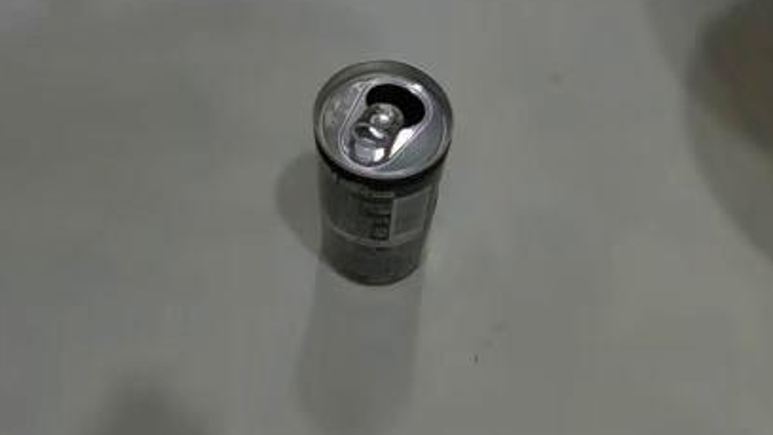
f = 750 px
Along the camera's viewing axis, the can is 26.6 cm out.
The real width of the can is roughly 4.5 cm.
